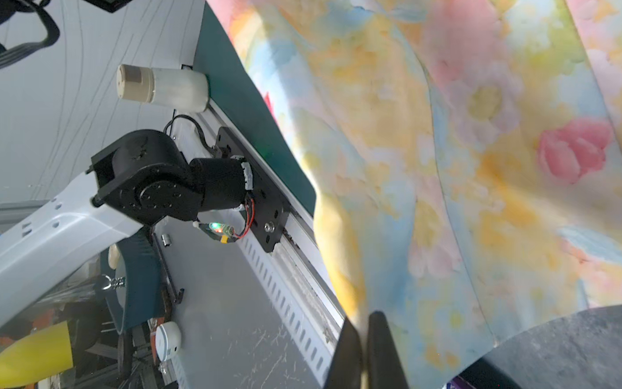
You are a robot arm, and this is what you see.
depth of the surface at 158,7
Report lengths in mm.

527

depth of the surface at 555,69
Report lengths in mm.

139

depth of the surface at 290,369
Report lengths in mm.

380

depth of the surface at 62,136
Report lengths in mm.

589

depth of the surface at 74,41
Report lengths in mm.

511

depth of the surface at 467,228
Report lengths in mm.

162

